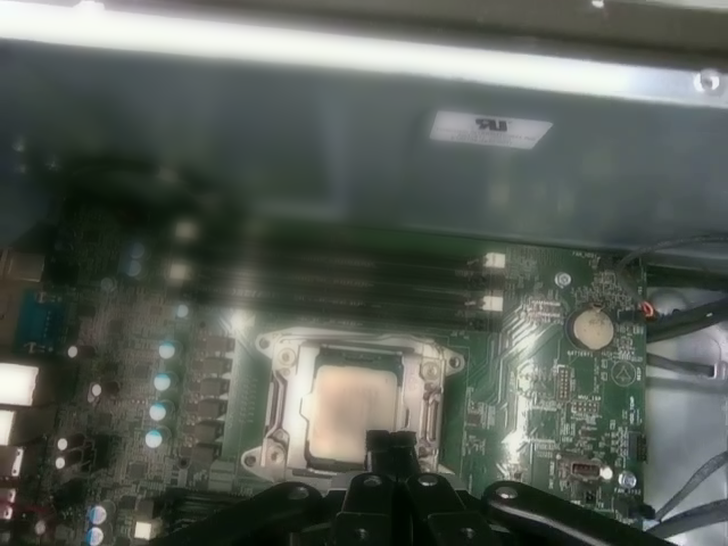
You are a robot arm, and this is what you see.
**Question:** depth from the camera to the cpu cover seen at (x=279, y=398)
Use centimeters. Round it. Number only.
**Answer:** 21

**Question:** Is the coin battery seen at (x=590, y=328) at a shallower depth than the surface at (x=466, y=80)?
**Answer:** no

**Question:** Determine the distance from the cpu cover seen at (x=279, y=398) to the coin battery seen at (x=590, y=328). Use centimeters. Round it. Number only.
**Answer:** 15

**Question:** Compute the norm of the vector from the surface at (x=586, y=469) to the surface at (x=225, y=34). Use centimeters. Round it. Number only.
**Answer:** 22

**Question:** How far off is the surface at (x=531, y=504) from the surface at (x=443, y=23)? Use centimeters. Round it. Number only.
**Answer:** 10

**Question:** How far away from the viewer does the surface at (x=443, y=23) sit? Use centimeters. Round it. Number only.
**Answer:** 8

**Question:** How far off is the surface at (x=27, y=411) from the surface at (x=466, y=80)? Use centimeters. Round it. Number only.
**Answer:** 22

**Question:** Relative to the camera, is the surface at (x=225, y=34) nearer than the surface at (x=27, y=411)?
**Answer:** yes

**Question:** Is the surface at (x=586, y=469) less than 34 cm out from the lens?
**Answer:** yes

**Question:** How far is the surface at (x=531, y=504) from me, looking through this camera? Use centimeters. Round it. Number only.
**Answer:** 10

